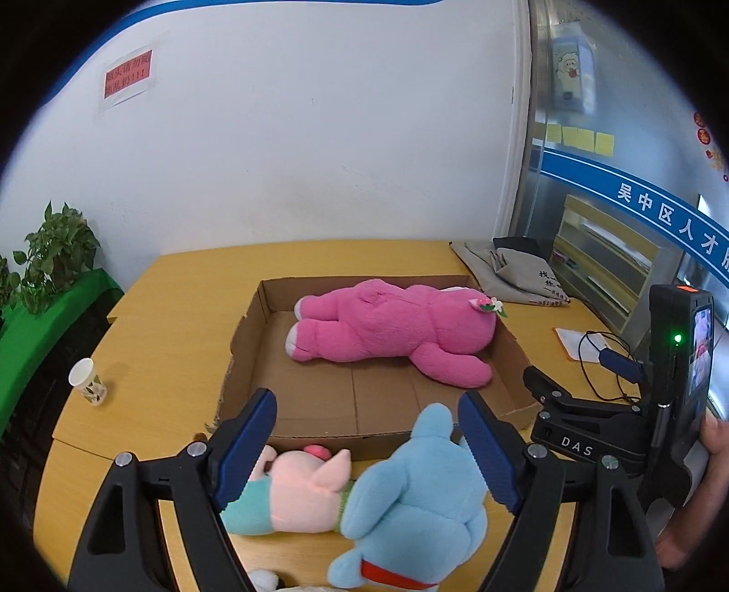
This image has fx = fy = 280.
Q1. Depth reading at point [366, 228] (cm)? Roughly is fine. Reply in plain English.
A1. I'd estimate 92 centimetres.

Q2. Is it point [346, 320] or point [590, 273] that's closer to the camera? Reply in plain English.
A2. Pretty sure it's point [346, 320].

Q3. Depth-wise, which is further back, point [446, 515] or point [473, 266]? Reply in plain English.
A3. I'd go with point [473, 266].

